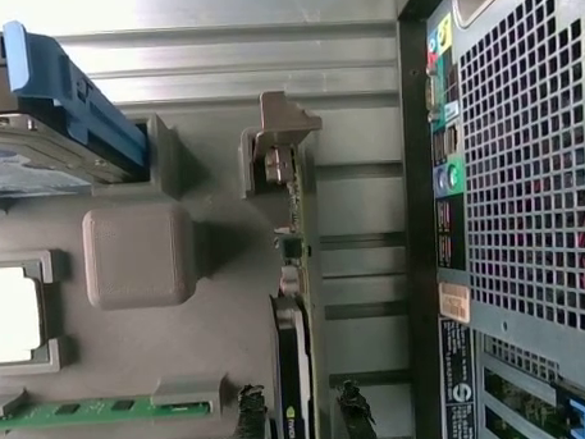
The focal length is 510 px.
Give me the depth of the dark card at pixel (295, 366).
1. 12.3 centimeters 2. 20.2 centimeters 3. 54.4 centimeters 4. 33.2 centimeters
2
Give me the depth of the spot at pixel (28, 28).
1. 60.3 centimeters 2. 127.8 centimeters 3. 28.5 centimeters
3
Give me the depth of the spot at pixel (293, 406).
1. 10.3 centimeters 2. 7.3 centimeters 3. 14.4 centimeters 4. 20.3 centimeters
4
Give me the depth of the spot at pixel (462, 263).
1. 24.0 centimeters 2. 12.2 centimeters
1
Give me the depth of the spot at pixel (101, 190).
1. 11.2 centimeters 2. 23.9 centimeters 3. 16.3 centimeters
2
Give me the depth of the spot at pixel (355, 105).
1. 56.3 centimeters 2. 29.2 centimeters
2
